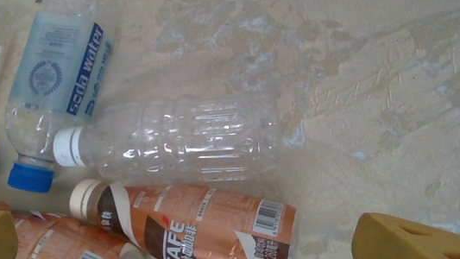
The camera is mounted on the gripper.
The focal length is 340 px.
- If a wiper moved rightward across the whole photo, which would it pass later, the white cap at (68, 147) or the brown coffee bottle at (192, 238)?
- The brown coffee bottle.
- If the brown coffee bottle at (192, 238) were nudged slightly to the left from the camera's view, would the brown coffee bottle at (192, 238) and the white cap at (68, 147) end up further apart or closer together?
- Closer together.
